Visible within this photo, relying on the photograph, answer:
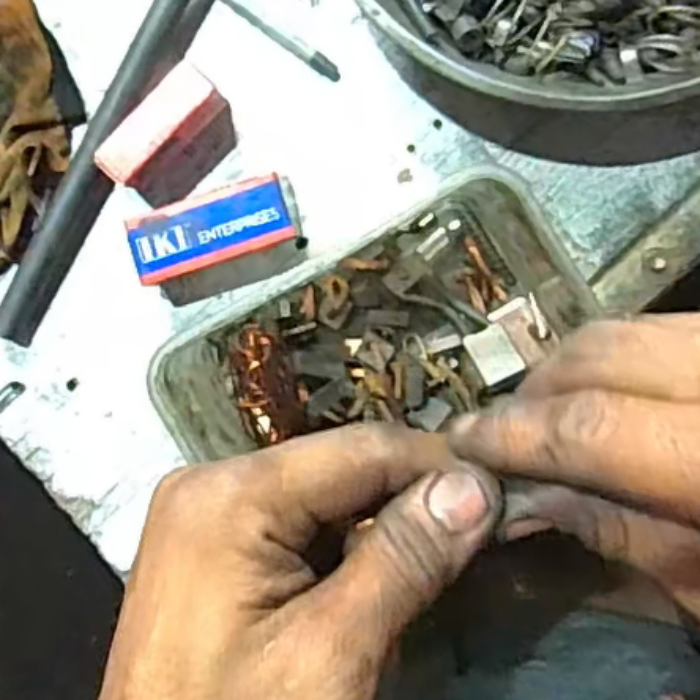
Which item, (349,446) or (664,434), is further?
(349,446)

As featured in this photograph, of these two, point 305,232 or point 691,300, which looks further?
point 691,300

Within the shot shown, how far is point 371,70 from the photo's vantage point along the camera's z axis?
16.29 inches

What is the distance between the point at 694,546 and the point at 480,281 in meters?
0.209

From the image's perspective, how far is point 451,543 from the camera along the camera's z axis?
0.238 metres

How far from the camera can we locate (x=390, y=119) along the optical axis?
16.48 inches

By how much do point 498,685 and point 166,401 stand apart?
19.3 centimetres

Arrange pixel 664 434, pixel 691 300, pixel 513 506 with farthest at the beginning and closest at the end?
pixel 691 300, pixel 513 506, pixel 664 434

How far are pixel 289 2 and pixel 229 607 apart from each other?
0.299 metres

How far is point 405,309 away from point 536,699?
169 mm

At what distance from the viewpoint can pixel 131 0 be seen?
411 mm

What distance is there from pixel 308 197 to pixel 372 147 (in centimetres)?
4.0

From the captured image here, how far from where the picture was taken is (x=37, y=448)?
1.443ft

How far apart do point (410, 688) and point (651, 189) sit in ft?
0.829

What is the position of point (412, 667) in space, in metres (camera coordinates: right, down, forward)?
(0.027, 0.142, 0.436)

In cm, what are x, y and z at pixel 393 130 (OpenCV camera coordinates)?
(2.1, -10.9, 41.9)

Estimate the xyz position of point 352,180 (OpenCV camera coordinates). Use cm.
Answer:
(0.1, -8.4, 42.3)

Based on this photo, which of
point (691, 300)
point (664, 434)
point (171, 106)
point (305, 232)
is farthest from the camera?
point (691, 300)

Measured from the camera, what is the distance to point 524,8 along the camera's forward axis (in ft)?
1.267

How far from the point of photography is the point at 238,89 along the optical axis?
41.9 cm

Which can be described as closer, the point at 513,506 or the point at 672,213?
the point at 513,506

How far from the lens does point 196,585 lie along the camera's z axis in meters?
0.222

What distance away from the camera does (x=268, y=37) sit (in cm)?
41.4
